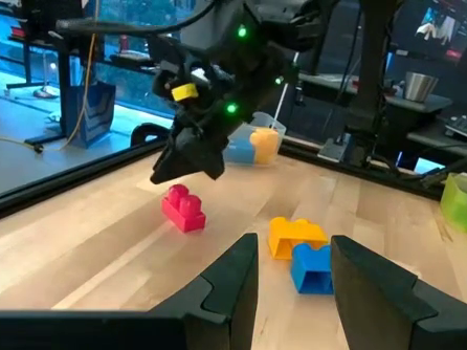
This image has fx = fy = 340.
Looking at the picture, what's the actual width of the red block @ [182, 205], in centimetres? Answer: 4.6 centimetres wide.
